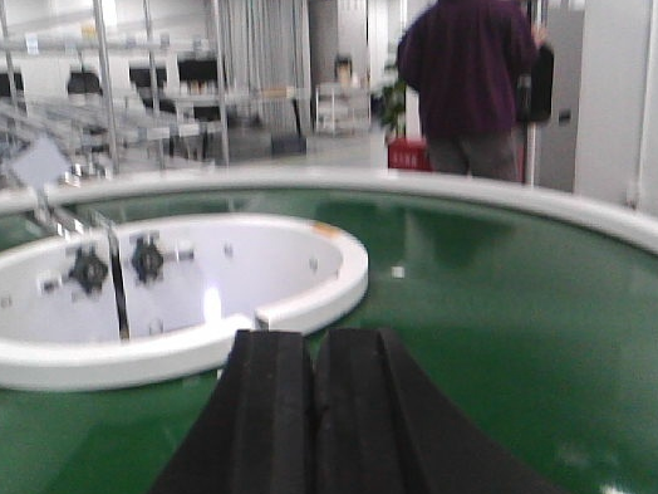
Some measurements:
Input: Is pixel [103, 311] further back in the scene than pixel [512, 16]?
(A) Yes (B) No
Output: B
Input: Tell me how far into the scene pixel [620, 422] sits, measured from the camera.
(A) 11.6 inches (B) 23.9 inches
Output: B
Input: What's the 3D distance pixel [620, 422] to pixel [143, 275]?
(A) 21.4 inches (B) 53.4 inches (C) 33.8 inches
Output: C
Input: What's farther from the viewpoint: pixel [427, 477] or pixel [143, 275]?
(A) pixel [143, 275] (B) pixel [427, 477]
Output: A
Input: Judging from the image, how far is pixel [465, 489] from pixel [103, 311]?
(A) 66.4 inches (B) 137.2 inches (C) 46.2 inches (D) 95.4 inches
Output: C
